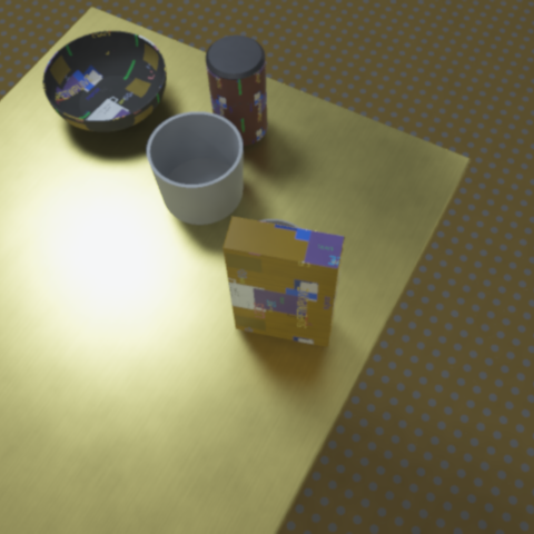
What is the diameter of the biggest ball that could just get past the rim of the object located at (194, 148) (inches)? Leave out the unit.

3.8

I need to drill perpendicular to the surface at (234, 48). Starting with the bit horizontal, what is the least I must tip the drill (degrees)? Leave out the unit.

90

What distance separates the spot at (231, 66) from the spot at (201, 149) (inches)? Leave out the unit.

4.5

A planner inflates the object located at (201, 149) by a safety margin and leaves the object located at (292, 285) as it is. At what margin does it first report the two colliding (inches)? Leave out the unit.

4.1

